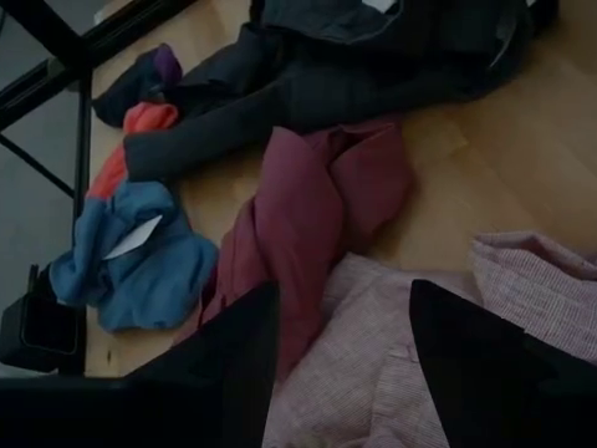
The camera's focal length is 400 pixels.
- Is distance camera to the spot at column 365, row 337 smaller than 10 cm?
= No.
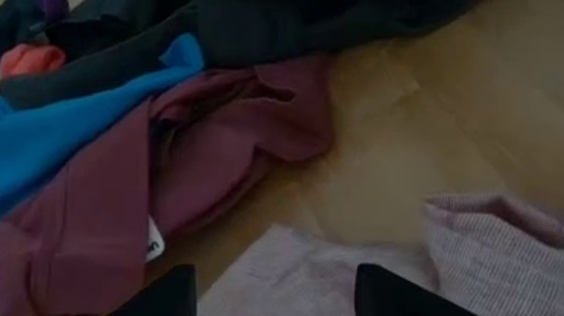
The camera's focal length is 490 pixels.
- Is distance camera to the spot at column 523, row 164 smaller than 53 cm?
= Yes.
